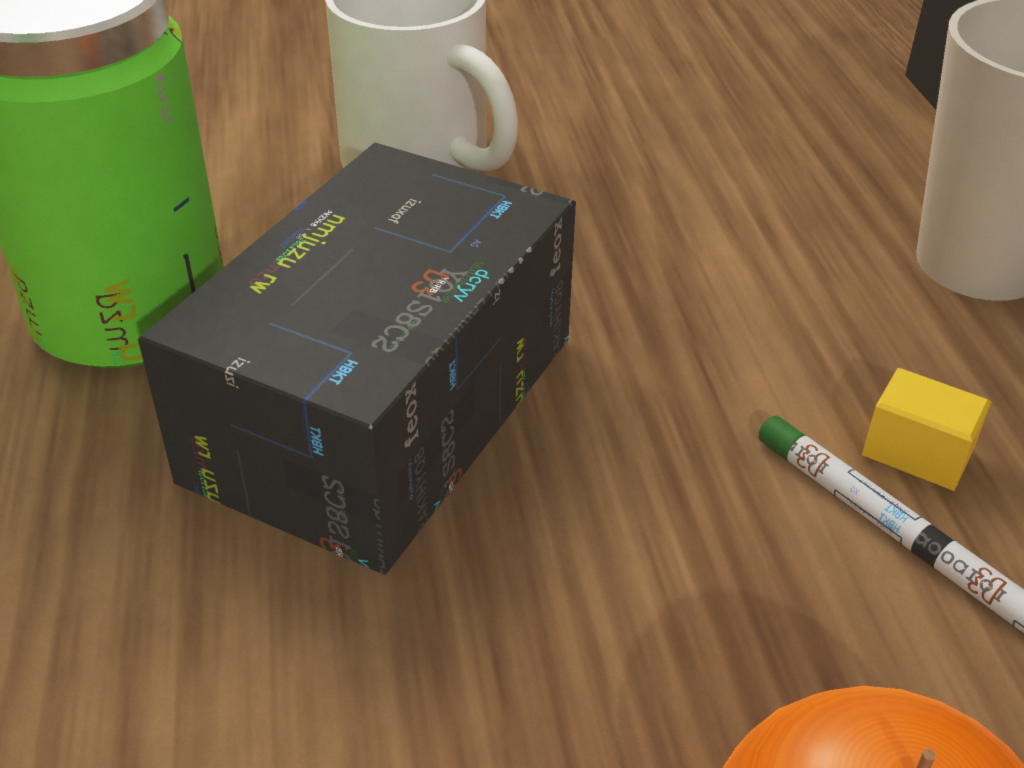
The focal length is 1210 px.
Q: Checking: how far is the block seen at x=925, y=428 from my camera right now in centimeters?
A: 39.5
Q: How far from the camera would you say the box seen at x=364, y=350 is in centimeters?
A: 35.8
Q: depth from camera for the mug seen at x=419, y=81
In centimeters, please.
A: 50.3
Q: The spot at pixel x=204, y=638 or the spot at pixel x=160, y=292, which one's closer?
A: spot at pixel x=204, y=638
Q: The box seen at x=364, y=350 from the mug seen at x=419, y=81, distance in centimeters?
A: 18.6
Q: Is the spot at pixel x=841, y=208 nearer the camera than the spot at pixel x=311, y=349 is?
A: no
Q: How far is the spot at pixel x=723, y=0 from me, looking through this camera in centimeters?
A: 69.6
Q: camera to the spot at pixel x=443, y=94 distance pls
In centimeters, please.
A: 51.1
